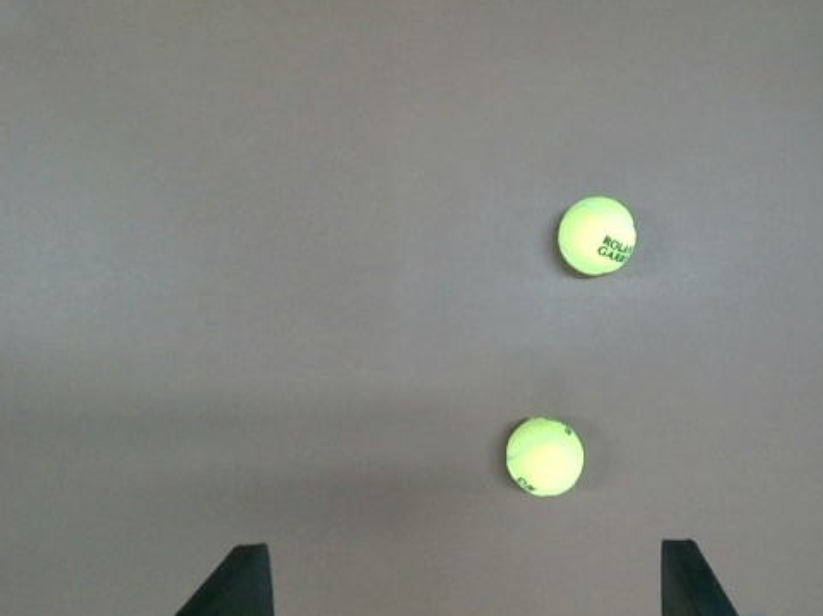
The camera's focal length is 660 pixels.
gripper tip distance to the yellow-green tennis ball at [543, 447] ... 40.4cm
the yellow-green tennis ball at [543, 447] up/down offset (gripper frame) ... 10.0cm down
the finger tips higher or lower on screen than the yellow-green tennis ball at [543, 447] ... lower
